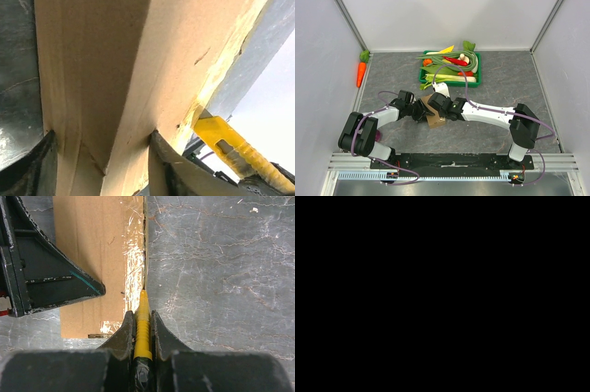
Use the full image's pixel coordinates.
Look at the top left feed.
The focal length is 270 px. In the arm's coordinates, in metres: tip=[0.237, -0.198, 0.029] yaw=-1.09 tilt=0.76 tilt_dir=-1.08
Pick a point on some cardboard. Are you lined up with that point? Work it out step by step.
Cardboard: at (110, 27)
Going straight down, the gripper lands at: (103, 138)
Offset right in the picture: about -0.009 m, after correcting for the viewing angle (in raw pixels, the point is right of the landing spot)
Offset up in the picture: about 0.082 m
Picture right, in the arm's axes = (cos(yaw), sin(yaw)) = (cos(-1.09), sin(-1.09)) = (0.462, -0.887)
Picture up, in the arm's axes = (-sin(yaw), cos(yaw)) = (0.887, 0.462)
Move = offset right * picture right + offset up * picture up = -0.009 * (0.462, -0.887) + 0.082 * (0.887, 0.462) = (0.069, 0.046) m
Target = tip + move = (0.237, -0.198) + (0.069, 0.046) = (0.306, -0.152) m
Length of the move = sqrt(0.069^2 + 0.046^2) = 0.083 m
Lined up (within 0.02 m)? 0.083 >= 0.02, so no
